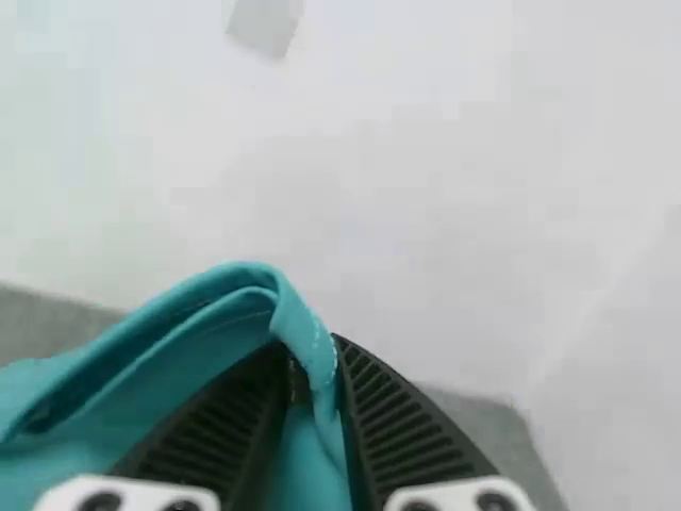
Query: What's farther from the viewpoint: the spot at pixel column 399, row 291 or the spot at pixel column 73, row 315?
Result: spot at pixel column 399, row 291
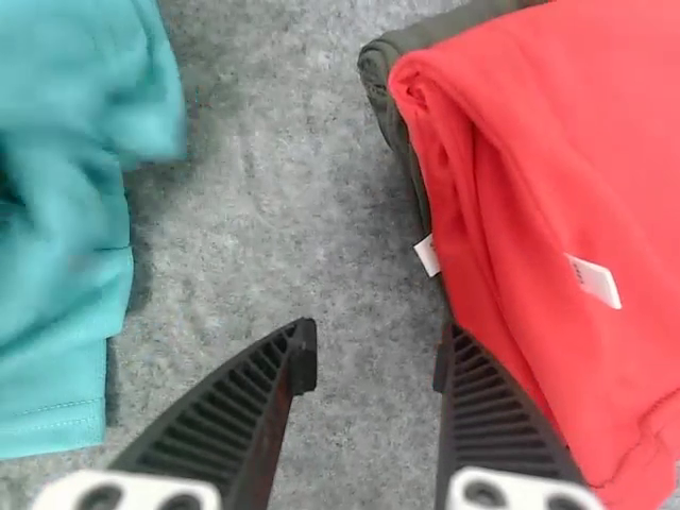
Query: What's farther from the viewpoint: the spot at pixel column 210, row 427 or the spot at pixel column 18, row 376?
Result: spot at pixel column 18, row 376
